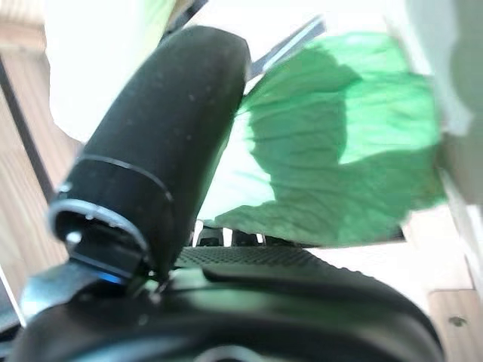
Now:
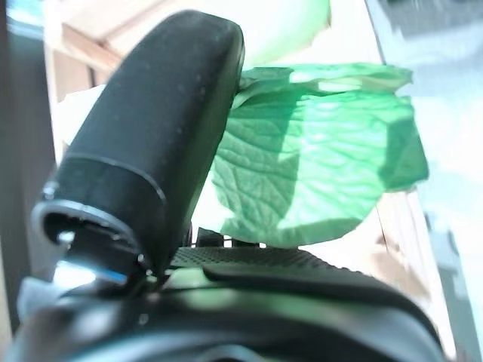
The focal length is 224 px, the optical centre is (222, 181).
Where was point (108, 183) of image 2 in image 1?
on the gripper
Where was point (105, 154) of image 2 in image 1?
moved
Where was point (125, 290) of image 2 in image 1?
on the gripper
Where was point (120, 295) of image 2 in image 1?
on the gripper
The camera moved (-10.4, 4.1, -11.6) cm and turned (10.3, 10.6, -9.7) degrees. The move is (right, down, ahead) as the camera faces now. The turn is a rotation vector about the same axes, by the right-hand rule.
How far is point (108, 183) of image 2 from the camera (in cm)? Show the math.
Match in image 1: it moves with the camera, so can't triangulate
Estimated depth ≈ 4.6 cm
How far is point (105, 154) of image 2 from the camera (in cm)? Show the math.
Match in image 1: it moved, so can't triangulate
Estimated depth ≈ 4.8 cm
